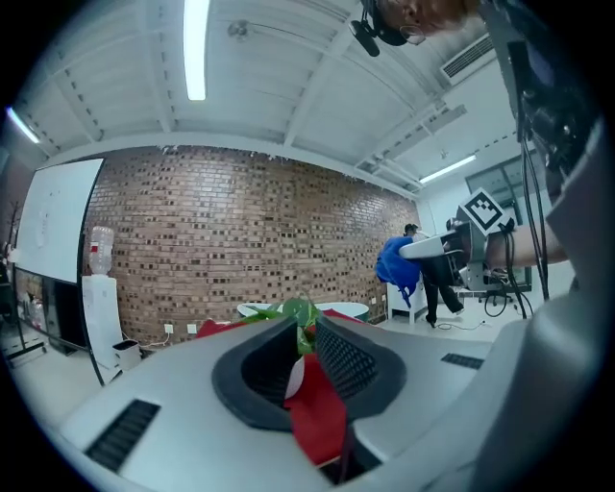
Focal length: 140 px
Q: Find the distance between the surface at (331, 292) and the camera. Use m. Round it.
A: 2.1 m
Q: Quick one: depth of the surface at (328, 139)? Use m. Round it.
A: 2.4 m
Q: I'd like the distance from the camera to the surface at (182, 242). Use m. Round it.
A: 1.4 m
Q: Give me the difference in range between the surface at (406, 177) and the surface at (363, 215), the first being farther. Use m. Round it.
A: 0.4 m
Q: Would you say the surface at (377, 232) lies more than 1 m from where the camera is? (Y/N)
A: Y
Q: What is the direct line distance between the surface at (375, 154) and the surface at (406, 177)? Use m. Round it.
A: 1.4 m
